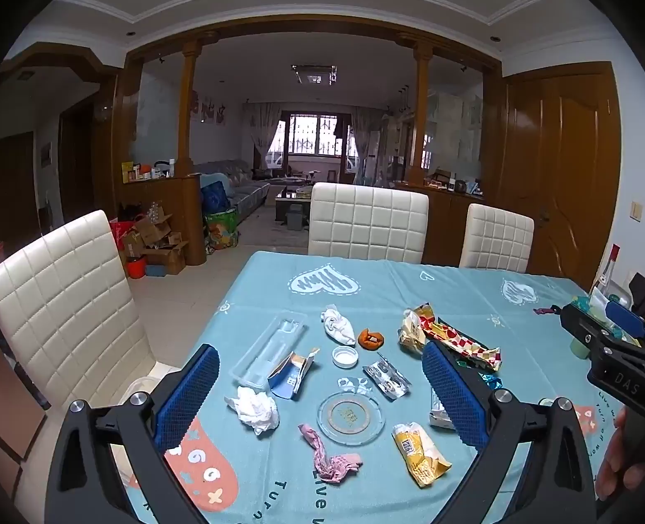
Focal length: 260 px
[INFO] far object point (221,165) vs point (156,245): point (221,165)
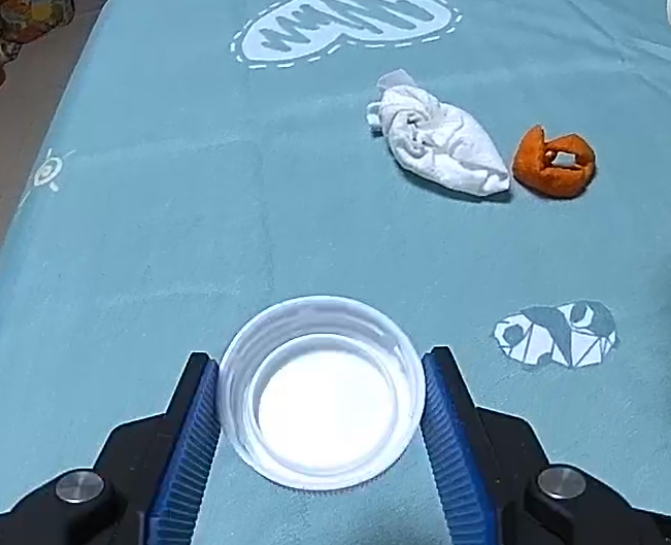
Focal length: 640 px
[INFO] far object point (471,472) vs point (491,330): point (491,330)
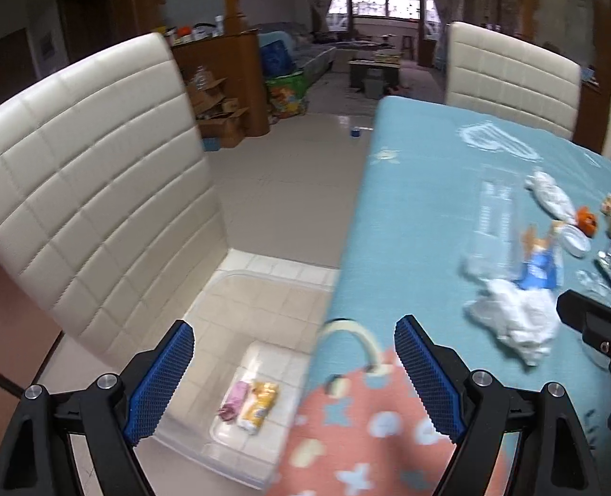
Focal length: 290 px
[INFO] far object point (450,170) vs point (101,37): point (101,37)
